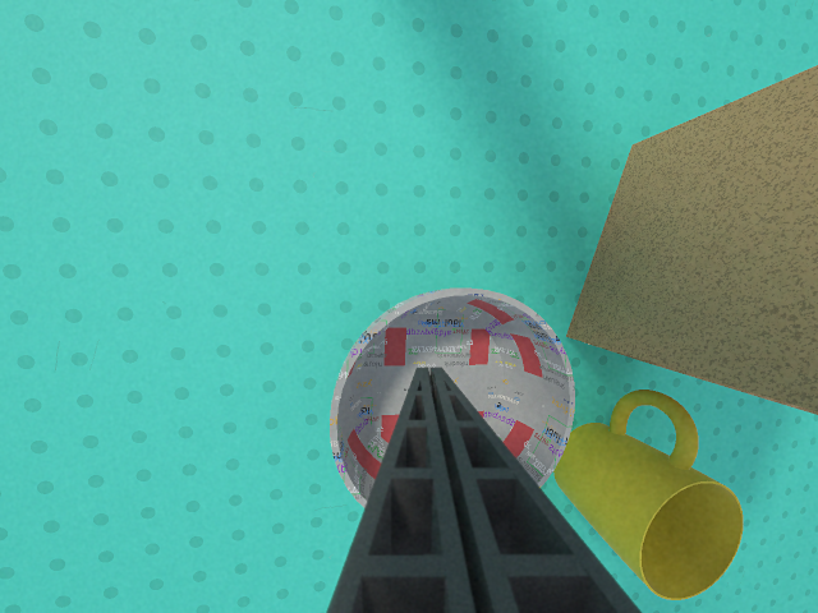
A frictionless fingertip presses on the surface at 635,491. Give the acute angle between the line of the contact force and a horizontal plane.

1 deg

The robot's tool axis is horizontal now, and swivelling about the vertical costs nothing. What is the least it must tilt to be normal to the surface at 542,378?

12 deg

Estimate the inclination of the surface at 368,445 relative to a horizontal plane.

67 deg

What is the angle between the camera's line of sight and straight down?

13 deg

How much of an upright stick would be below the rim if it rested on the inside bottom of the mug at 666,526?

7.2 centimeters

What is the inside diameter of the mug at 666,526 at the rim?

6.8 centimeters

